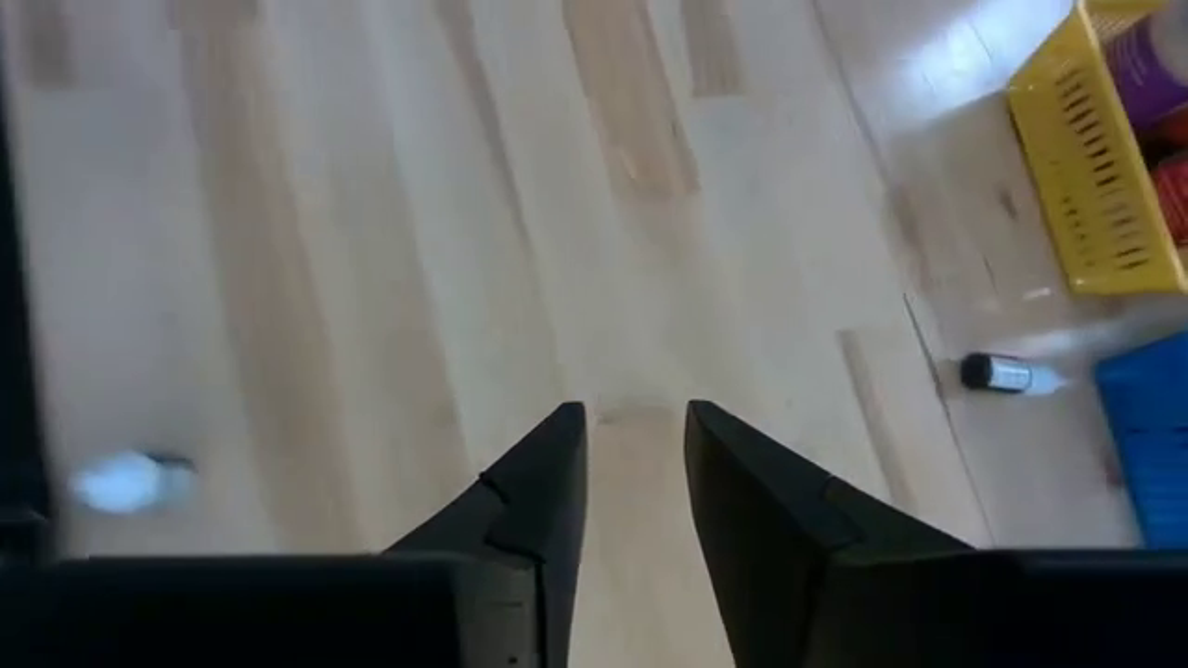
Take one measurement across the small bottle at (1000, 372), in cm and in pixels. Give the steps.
Physical size: about 5.1 cm
Edge pixels: (960, 368), (1067, 381)
Apparent size = sqrt((1067 - 960)^2 + (381 - 368)^2) = 108 px
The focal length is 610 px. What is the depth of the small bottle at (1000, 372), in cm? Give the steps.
Depth = focal length * physical size / apparent size = 610 * 5.1 / 108 = 28.8 cm
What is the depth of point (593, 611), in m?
0.24
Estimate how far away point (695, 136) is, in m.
0.29
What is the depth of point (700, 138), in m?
0.29
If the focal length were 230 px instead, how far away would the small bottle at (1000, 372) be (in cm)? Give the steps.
Depth = focal length * physical size / apparent size = 230 * 5.1 / 108 = 10.9 cm
